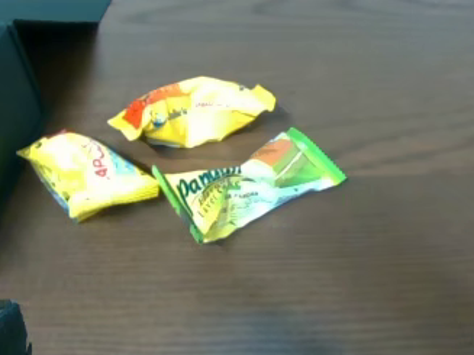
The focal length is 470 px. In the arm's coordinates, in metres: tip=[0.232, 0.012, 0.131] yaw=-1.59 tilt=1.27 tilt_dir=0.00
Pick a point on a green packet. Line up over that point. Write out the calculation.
Green packet: pixel (218, 196)
Spot straight below the gripper: below the picture
Error right in the picture: about -0.024 m
Error up in the picture: about 0.147 m
Picture right, in the arm's axes = (cos(yaw), sin(yaw)) = (cos(-1.59), sin(-1.59)) = (-0.019, -1.000)
Picture up, in the arm's axes = (-sin(yaw), cos(yaw)) = (1.000, -0.019)
Move = error right * picture right + error up * picture up = -0.024 * (-0.019, -1.000) + 0.147 * (1.000, -0.019) = (0.147, 0.021) m
Goal = tip + move = (0.232, 0.012) + (0.147, 0.021) = (0.379, 0.033) m
Length of the move = sqrt(0.147^2 + 0.021^2) = 0.148 m
Lined up before the move (within 0.02 m)? 0.148 >= 0.02, so no
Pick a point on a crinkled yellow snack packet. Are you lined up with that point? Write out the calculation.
Crinkled yellow snack packet: pixel (186, 115)
Spot straight below the gripper: below the picture
Error right in the picture: about -0.051 m
Error up in the picture: about 0.228 m
Picture right, in the arm's axes = (cos(yaw), sin(yaw)) = (cos(-1.59), sin(-1.59)) = (-0.019, -1.000)
Picture up, in the arm's axes = (-sin(yaw), cos(yaw)) = (1.000, -0.019)
Move = error right * picture right + error up * picture up = -0.051 * (-0.019, -1.000) + 0.228 * (1.000, -0.019) = (0.229, 0.047) m
Goal = tip + move = (0.232, 0.012) + (0.229, 0.047) = (0.461, 0.059) m
Length of the move = sqrt(0.229^2 + 0.047^2) = 0.234 m
Lined up (within 0.02 m)? 0.234 >= 0.02, so no
